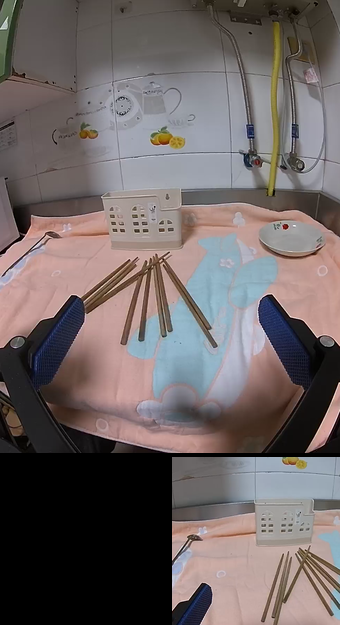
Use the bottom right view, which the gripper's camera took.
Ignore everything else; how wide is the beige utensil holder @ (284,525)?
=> ~0.189 m.
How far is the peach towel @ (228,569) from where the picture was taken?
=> ~0.415 m.
